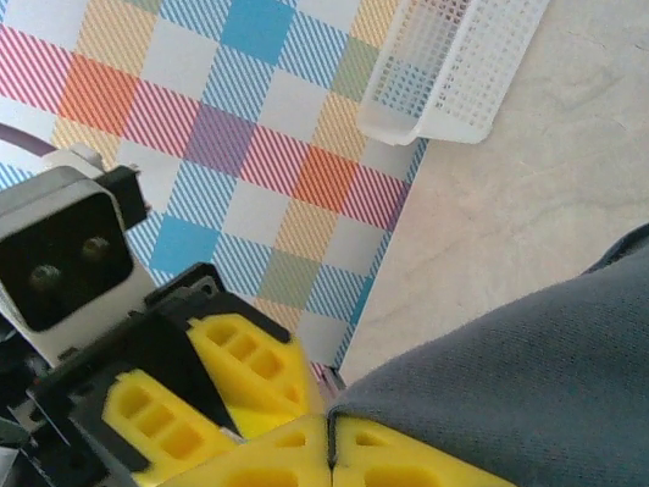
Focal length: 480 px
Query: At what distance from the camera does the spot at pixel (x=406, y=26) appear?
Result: 28.6 inches
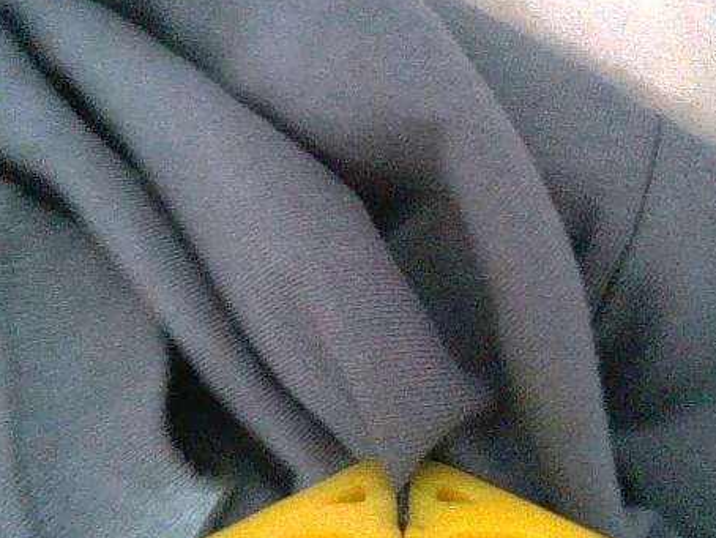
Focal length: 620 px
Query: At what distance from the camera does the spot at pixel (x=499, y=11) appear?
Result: 4.3 inches
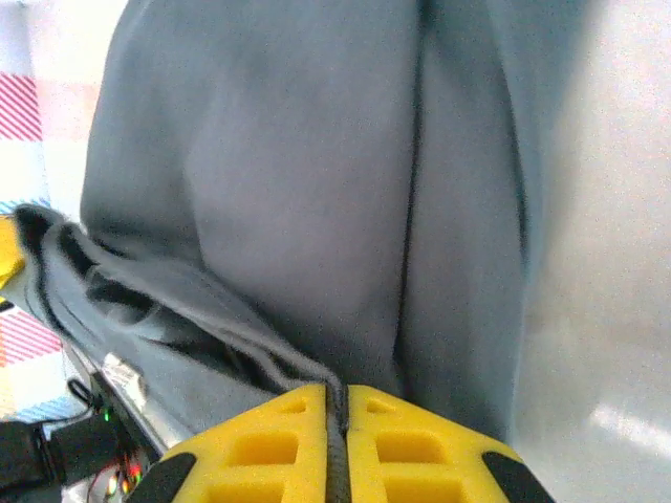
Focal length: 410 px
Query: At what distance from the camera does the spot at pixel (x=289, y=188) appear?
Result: 5.6 inches
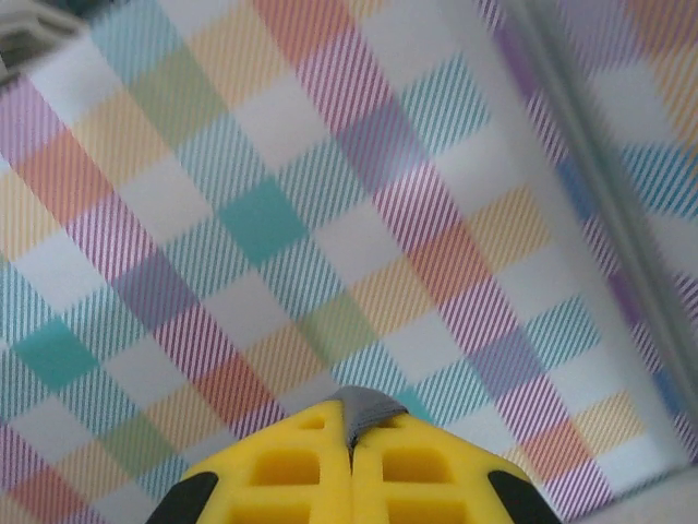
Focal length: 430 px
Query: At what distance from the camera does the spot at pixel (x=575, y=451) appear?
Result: 25.6 inches
